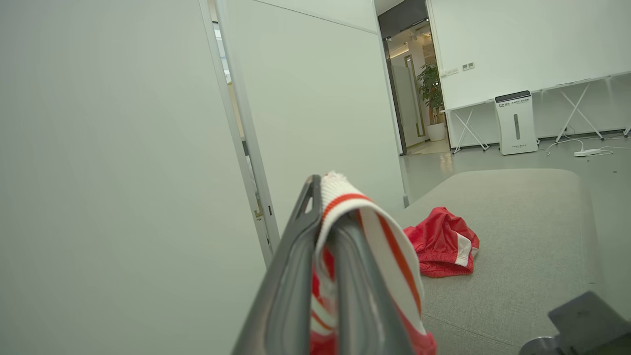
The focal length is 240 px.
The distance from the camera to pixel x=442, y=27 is 331.9 cm.
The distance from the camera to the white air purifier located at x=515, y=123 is 274.9 cm.
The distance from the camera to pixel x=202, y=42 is 71.3 cm.
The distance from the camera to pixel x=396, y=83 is 427.8 cm.
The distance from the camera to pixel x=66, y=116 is 50.2 cm.
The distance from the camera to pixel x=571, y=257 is 47.0 cm.
